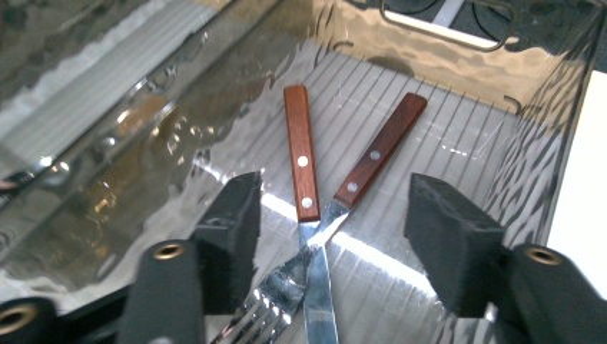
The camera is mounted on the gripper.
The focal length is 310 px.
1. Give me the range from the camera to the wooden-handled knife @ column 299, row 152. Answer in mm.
195 millimeters
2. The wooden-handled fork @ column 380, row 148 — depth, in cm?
19.5 centimeters
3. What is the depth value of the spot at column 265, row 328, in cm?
15.6 centimeters
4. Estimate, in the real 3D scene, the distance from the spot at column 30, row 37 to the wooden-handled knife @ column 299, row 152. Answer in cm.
22.8 centimeters
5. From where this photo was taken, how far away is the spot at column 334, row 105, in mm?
228 millimeters
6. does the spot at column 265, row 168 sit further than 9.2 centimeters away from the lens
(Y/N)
Y
